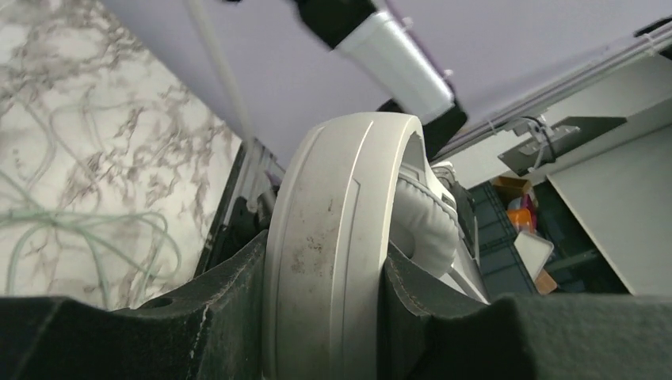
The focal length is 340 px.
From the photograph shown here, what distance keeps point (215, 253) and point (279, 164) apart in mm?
386

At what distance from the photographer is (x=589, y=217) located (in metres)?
3.146

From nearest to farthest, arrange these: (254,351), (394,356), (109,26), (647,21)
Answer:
(394,356)
(254,351)
(109,26)
(647,21)

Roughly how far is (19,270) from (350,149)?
0.427m

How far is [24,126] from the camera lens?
426 millimetres

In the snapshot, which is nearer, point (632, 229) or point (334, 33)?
point (334, 33)

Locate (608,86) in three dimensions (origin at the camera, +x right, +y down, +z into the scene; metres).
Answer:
(2.466, -0.984, 3.107)

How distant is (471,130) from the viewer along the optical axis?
2.817 feet

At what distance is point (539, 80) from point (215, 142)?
74.4 centimetres

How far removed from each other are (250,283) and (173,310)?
3.6cm

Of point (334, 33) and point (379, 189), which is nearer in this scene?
point (379, 189)

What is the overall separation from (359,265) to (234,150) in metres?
0.740

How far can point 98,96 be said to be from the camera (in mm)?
540

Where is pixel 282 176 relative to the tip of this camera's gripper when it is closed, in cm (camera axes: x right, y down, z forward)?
(-14.6, -6.7, 77.6)

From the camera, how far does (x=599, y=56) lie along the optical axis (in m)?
0.747

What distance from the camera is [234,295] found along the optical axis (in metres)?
0.085

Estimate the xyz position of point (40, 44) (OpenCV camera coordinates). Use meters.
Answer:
(-0.435, -0.218, 0.495)

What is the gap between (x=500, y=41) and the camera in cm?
71.6

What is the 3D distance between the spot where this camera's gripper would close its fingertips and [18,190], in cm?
43.7

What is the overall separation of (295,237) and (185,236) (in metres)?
0.515

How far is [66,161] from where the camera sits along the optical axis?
452mm

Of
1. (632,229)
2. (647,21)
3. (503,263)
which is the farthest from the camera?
(632,229)

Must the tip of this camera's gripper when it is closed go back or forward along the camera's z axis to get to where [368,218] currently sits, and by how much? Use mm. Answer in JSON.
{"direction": "back", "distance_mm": 39}

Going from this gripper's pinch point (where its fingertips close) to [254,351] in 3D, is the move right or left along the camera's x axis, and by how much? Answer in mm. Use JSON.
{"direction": "left", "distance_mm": 19}

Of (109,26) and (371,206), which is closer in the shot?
(371,206)

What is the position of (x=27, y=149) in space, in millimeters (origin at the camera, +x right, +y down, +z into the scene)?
(-385, -55, 418)

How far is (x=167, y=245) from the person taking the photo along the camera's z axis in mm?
528
